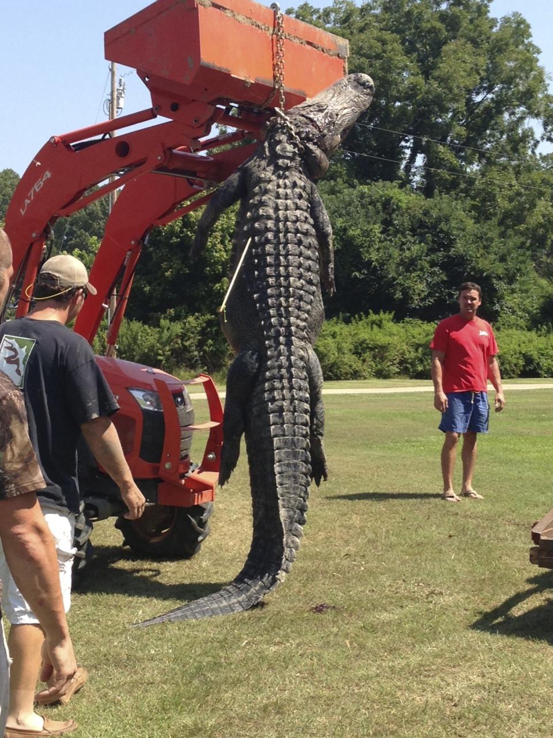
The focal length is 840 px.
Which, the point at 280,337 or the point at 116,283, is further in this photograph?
the point at 116,283

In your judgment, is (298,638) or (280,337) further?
(280,337)

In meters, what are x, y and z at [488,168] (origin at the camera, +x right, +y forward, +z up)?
(11.39, 45.12, 10.80)

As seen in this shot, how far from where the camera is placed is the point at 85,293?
4090 millimetres

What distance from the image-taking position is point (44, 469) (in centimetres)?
357

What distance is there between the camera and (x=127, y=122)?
6172 mm

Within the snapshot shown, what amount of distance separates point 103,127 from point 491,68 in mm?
44117

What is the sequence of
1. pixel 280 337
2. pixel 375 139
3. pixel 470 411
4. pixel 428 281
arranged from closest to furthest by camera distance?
pixel 280 337 < pixel 470 411 < pixel 428 281 < pixel 375 139

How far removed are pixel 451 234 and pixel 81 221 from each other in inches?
1484

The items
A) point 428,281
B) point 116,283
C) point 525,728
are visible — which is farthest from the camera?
point 428,281

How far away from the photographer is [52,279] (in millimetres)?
3787

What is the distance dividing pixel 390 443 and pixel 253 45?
26.5 ft

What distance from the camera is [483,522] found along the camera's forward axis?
711cm

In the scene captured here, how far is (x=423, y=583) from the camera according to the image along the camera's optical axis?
548cm

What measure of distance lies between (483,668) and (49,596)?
2232 mm

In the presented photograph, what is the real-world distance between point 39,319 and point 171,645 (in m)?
1.89

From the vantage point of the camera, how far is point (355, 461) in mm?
10914

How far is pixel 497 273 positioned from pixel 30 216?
103ft

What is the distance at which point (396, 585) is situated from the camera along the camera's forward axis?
5.45 meters

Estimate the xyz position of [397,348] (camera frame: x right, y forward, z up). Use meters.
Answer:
(4.38, 30.42, 0.74)

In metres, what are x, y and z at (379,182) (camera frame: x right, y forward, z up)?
(4.94, 40.06, 8.90)

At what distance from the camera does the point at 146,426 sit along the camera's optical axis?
18.6ft

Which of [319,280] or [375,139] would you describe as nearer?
[319,280]
